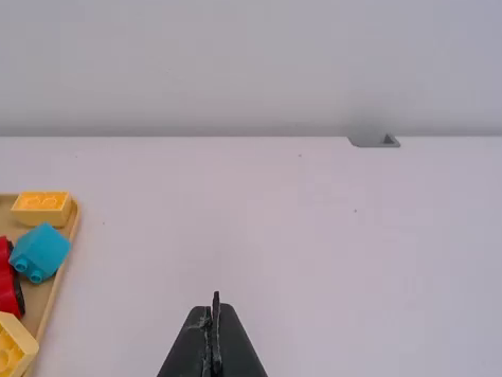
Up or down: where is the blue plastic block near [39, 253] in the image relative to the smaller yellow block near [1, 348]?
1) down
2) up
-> 2)
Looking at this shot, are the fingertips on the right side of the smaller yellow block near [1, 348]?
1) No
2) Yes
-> 2)
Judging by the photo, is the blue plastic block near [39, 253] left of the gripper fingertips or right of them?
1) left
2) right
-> 1)
